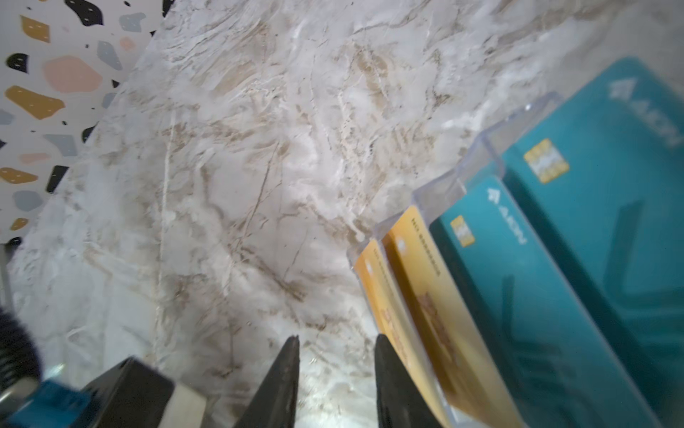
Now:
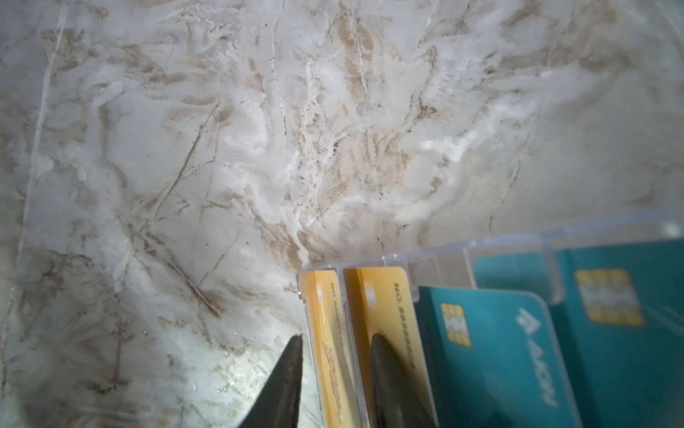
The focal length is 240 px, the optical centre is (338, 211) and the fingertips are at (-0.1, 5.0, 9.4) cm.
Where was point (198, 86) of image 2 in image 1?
[263, 134]
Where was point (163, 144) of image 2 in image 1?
[245, 181]
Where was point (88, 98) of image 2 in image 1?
[193, 164]
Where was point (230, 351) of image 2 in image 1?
[315, 327]
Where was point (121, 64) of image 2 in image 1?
[211, 136]
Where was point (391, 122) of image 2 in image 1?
[413, 116]
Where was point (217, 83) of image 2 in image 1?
[276, 129]
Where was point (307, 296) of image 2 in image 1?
[359, 272]
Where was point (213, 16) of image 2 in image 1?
[266, 85]
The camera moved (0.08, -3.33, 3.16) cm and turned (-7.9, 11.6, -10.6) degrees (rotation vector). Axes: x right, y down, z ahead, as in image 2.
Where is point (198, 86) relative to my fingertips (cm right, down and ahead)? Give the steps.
Match in image 1: (263, 134)
Lens distortion: small
Corrected for the turn = (263, 134) rotated by (7.9, -11.6, 10.6) degrees = (220, 67)
Disparity in x = 220 - 198 = 22 px
Pixels from centre = 220 - 338 = -118 px
Depth = (focal length * move right - pixels from centre * move ahead) / disparity = (240 * 0.08 - (-118) * 3.16) / 22 = (19.2 - (-372.88)) / 22 = 392.08 / 22 = 17.8 cm
Right of the camera ~ -10.4 cm
Down from the camera ~ -8.8 cm
From the fingertips = (right, down, depth) - fingertips = (-10.4, -8.8, 17.8) - (-0.1, 5.0, 9.4) = (-10.3, -13.8, 8.4) cm
Would closing now pinch that exact spot? no
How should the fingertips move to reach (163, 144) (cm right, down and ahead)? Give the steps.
Match in image 1: (245, 181)
Lens distortion: small
Corrected for the turn = (245, 181) rotated by (7.9, -11.6, 10.6) degrees = (191, 117)
Disparity in x = 191 - 163 = 28 px
Pixels from centre = 191 - 338 = -147 px
Depth = (focal length * move right - pixels from centre * move ahead) / disparity = (240 * 0.08 - (-147) * 3.16) / 28 = (19.2 - (-464.52)) / 28 = 483.72 / 28 = 17.3 cm
Right of the camera ~ -12.6 cm
Down from the camera ~ -4.6 cm
From the fingertips = (right, down, depth) - fingertips = (-12.6, -4.6, 17.3) - (-0.1, 5.0, 9.4) = (-12.5, -9.6, 7.9) cm
Would closing now pinch that exact spot? no
